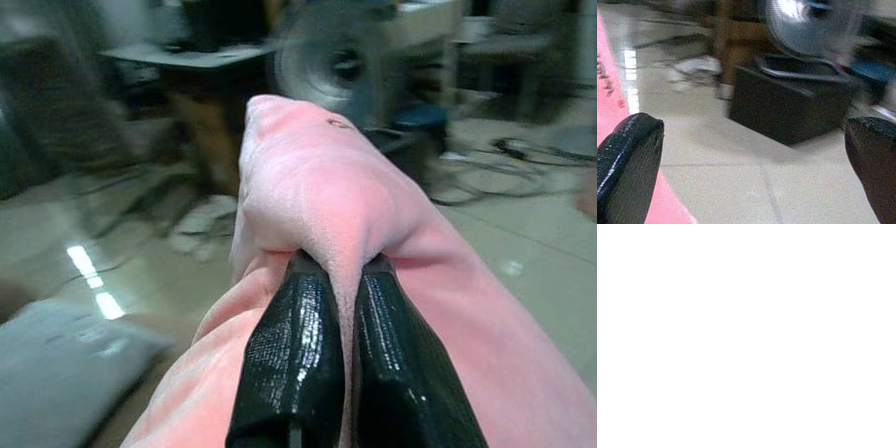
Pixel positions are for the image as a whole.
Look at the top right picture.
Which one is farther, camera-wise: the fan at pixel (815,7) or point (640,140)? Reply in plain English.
Between point (640,140) and the fan at pixel (815,7), the one that lies farther from the camera is the fan at pixel (815,7).
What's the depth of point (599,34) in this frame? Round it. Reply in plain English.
Point (599,34) appears at a camera distance of 27 cm.
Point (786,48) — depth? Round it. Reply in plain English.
Point (786,48) is at a depth of 117 cm.
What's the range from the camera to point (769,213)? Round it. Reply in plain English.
From where the picture was taken, point (769,213) is about 97 cm away.
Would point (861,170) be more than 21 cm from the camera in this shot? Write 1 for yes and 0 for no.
0
